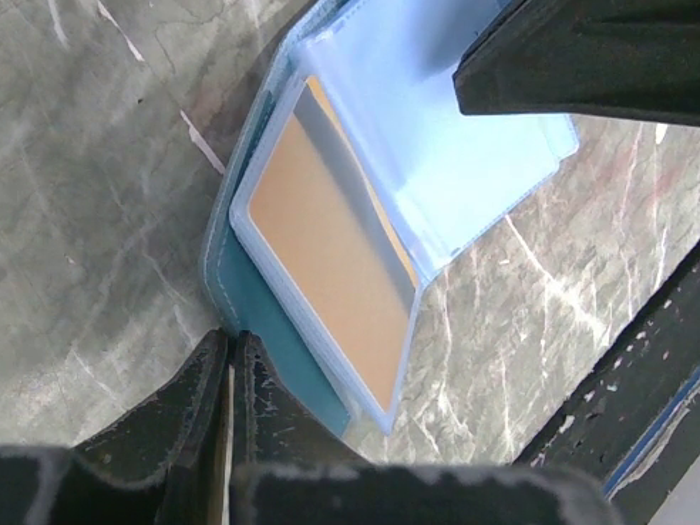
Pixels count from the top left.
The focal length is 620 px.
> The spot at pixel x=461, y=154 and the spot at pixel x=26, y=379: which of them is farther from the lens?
the spot at pixel x=461, y=154
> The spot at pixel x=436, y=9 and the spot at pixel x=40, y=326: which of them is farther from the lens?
the spot at pixel x=436, y=9
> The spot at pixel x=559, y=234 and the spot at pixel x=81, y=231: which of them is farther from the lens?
the spot at pixel x=559, y=234
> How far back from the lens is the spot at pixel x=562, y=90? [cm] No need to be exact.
approximately 17 cm
